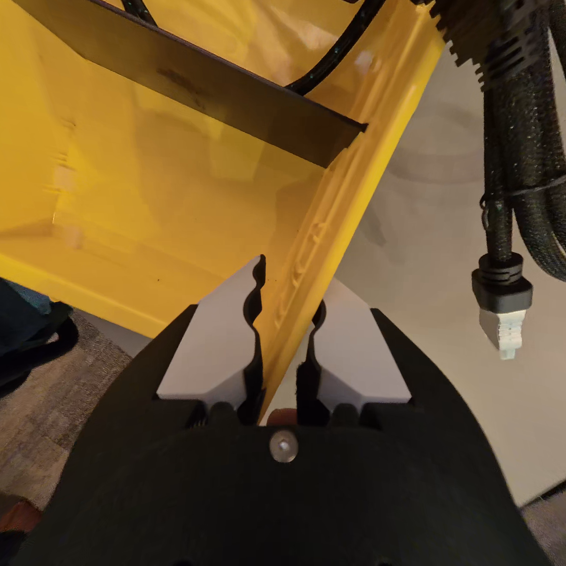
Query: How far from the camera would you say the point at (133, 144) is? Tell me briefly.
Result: The camera is separated from the point at (133, 144) by 6.7 inches.
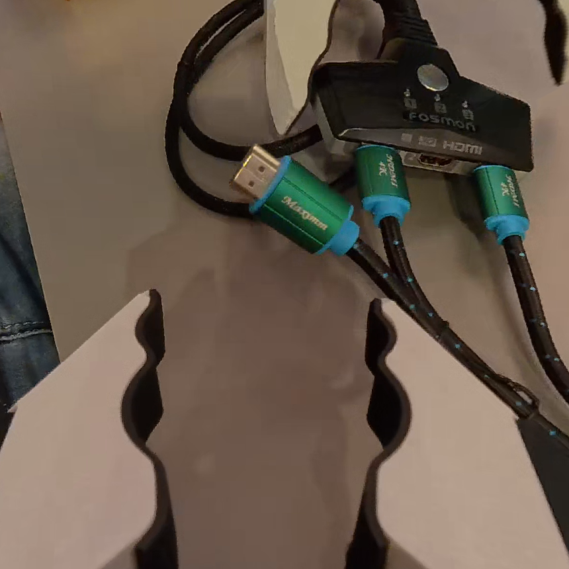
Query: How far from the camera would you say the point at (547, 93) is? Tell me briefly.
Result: The camera is separated from the point at (547, 93) by 10.7 inches.
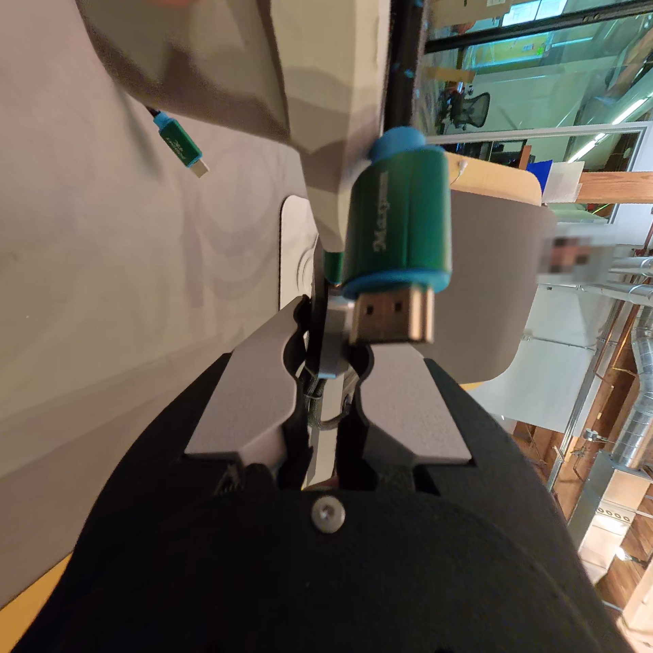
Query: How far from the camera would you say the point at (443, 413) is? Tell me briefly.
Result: The camera is separated from the point at (443, 413) by 2.9 inches.
